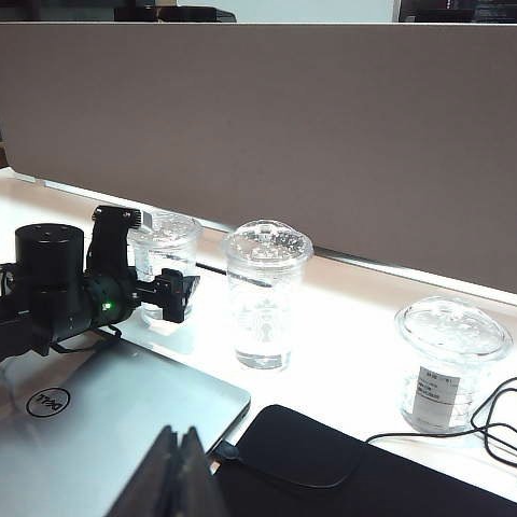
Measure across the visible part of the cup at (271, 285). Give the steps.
Real size: about 16.5 cm
Edges: (264, 219), (281, 368)
Apparent size = sqrt((281 - 264)^2 + (368 - 219)^2) = 150 px
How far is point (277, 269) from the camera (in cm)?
47.2
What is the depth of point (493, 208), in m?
0.631
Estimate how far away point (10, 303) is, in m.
0.449
